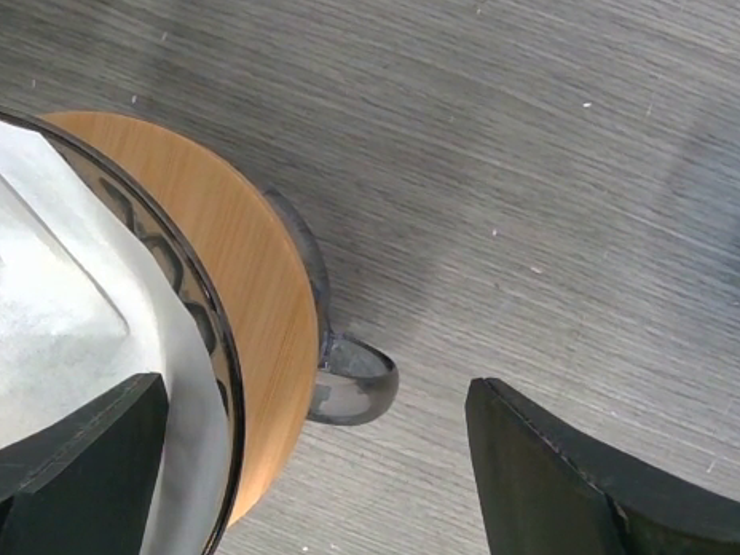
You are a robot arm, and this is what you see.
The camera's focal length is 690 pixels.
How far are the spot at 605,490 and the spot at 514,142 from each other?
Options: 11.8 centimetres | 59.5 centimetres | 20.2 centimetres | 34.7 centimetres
20.2 centimetres

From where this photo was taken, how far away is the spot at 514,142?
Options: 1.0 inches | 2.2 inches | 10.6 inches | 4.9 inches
10.6 inches

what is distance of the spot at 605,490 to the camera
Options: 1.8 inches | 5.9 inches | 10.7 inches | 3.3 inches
3.3 inches

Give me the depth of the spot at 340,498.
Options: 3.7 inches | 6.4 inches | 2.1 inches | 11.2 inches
11.2 inches

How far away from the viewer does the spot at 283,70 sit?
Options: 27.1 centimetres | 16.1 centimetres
27.1 centimetres

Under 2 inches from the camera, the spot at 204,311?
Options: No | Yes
No

